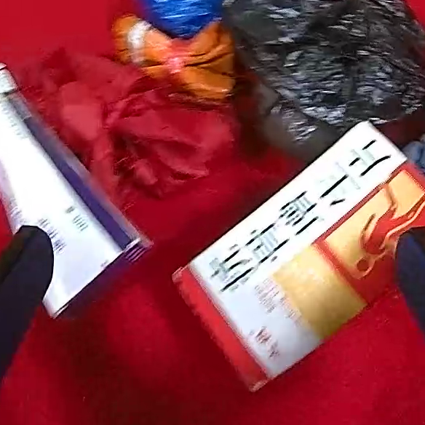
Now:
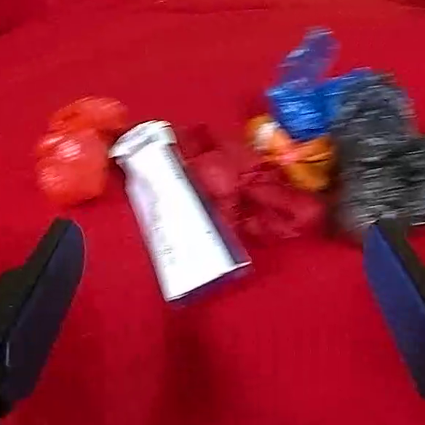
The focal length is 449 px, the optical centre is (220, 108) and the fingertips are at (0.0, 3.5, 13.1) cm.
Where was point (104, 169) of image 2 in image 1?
out of view
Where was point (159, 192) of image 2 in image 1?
[7, 162]
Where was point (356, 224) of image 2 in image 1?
[289, 138]
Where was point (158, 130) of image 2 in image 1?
out of view
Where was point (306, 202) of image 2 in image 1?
[209, 121]
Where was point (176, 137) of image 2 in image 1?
[14, 80]
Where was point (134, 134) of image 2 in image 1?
out of view
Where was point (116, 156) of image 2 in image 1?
out of view
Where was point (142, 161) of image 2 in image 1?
out of view
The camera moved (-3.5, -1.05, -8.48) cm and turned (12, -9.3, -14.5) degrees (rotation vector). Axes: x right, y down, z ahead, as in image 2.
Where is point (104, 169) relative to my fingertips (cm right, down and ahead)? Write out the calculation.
In image 1: out of view, so can't triangulate
Depth ≈ 29.6 cm
Right of the camera ≈ -7.9 cm
Down from the camera ≈ 4.1 cm
Offset = (right, down, depth) − fingertips = (-7.9, 4.1, 29.6) − (0.0, 3.5, 13.1) = (-7.9, 0.6, 16.5) cm
Would closing now pinch that exact spot? no
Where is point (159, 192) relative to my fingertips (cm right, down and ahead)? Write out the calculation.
In image 1: (7, 162)
Lens distortion: too large to triangulate
Depth ≈ 26.7 cm
Right of the camera = (x − centre x) × depth / focal length = (159 − 220) × 26.7 / 449 = -3.6 cm
Down from the camera = (y − centre y) × depth / focal length = (192 − 108) × 26.7 / 449 = 5.0 cm
Offset = (right, down, depth) − fingertips = (-3.6, 5.0, 26.7) − (0.0, 3.5, 13.1) = (-3.6, 1.5, 13.6) cm
Would closing now pinch that exact spot? no
